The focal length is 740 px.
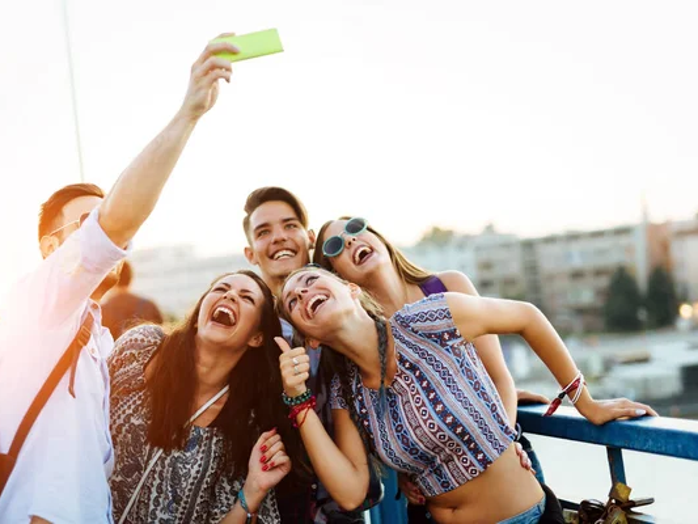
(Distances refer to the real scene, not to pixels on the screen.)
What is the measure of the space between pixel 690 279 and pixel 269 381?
259ft

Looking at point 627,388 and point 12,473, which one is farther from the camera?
point 627,388

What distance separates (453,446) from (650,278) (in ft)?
262

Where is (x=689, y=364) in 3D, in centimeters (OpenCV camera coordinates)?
(3003, 907, 6552)

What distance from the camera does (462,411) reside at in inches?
87.5

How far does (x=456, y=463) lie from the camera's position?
224 centimetres

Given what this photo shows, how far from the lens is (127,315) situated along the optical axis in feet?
12.6

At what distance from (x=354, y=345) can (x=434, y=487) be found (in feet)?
1.65

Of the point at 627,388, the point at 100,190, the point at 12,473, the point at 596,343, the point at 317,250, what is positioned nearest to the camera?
the point at 12,473

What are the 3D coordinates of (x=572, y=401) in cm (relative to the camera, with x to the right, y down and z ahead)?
(70, 44, 231)

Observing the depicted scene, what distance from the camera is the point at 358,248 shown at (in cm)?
284

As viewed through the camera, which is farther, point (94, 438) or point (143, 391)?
point (143, 391)

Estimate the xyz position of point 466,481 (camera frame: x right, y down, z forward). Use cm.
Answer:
(36, 66, 223)

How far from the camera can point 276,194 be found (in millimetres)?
3321

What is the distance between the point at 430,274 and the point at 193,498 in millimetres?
1252

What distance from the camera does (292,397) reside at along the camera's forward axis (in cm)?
229

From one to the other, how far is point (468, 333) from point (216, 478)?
93 centimetres

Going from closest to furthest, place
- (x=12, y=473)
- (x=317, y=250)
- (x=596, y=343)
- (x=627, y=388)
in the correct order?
(x=12, y=473) → (x=317, y=250) → (x=627, y=388) → (x=596, y=343)

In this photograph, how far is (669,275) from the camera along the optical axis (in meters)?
74.6

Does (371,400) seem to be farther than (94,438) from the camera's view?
Yes

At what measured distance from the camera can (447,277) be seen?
2898 mm

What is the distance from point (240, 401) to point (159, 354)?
0.32 m

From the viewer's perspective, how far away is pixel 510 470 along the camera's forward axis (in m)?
2.27
